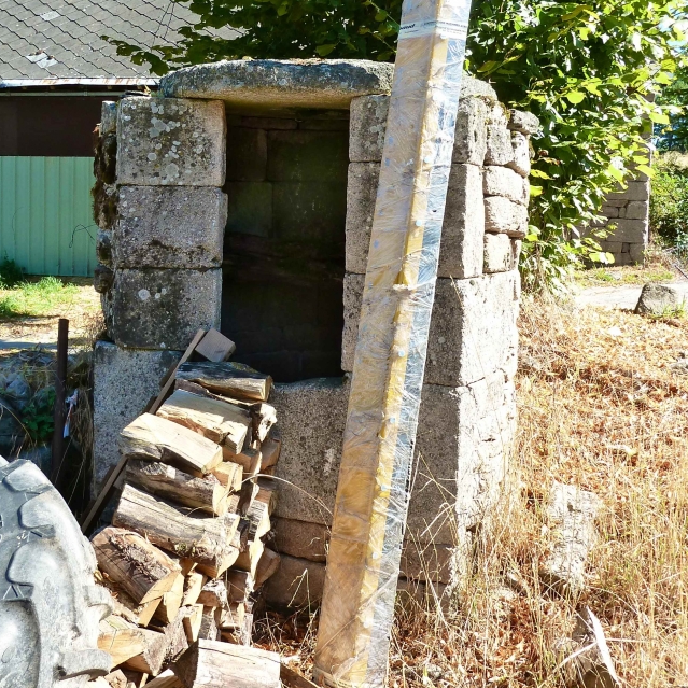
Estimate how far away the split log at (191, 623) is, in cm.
257.2
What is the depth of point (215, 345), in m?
3.40
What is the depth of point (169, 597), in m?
2.44
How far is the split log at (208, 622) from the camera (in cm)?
266.4
